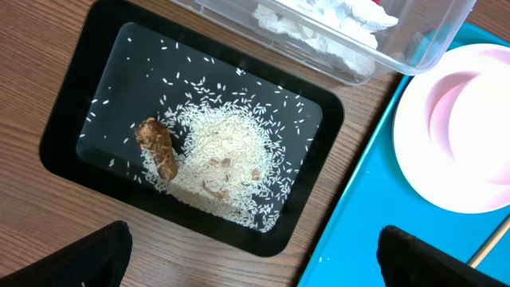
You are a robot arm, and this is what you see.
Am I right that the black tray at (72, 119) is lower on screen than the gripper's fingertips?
No.
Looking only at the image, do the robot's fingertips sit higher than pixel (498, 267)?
Yes.
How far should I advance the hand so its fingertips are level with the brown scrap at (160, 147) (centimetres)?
That'd be 16.7cm.
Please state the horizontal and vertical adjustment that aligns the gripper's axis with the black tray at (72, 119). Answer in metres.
To center the black tray at (72, 119) on the tool axis, the gripper moves 0.197m left and 0.026m down.
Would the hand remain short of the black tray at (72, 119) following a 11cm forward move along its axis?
Yes.
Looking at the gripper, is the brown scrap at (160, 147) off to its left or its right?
It's left for the brown scrap at (160, 147).
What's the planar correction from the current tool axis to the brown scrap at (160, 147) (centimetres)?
It's 9.8cm left and 4.9cm down in the gripper's frame.
